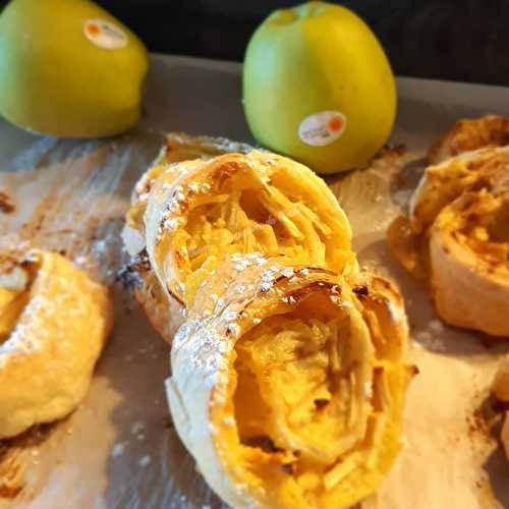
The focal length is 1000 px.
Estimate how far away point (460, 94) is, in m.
0.51
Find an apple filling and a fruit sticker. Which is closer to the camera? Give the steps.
Apple filling: pixel (256, 227), depth ≈ 36.1 cm
Fruit sticker: pixel (322, 128), depth ≈ 45.6 cm
Depths: 36.1 < 45.6
Closer to the camera: apple filling
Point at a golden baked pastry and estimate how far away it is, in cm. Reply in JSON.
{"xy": [234, 217], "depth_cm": 36.2}
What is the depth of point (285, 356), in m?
0.34
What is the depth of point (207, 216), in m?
0.37
